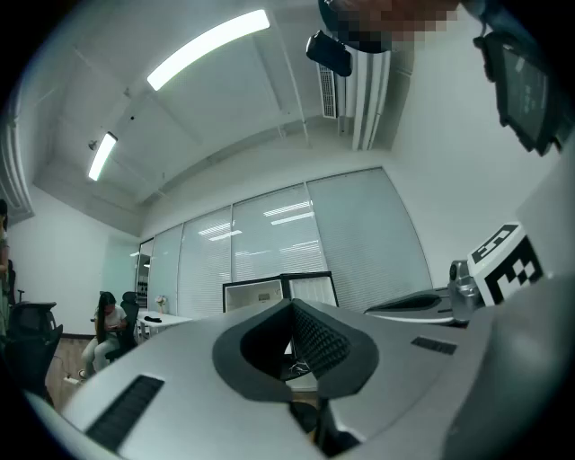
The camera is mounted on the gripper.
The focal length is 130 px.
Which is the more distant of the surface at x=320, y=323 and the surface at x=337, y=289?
the surface at x=337, y=289
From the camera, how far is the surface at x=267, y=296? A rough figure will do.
0.9 metres
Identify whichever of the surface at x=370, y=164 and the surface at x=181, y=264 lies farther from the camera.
the surface at x=181, y=264
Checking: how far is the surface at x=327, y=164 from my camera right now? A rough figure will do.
1.7 metres
